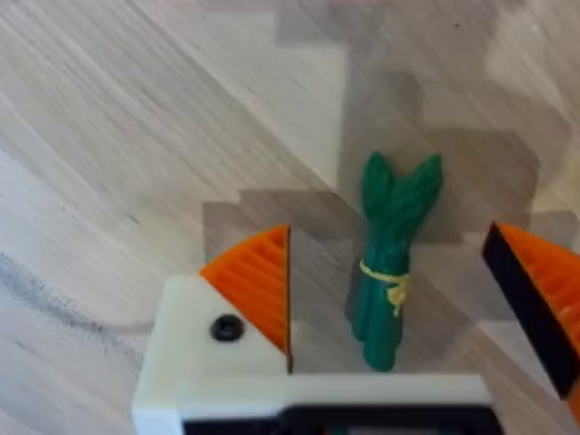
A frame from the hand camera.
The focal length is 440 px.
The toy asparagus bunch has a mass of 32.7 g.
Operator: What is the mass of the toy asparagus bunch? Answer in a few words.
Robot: 32.7 g
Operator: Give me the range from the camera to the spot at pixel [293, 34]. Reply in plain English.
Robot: Estimated at 0.184 m.
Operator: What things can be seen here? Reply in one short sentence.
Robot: A toy bunch of asparagus and parts of a gripper can be seen on or above a wooden surface.
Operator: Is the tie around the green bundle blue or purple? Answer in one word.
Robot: Yellow
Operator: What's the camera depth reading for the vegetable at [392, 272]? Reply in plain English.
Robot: The camera is 0.198 m from the vegetable at [392, 272].
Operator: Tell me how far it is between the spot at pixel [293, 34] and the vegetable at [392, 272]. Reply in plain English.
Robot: My estimate is 0.111 m.
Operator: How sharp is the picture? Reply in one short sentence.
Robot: The picture is a little soft and blurry.
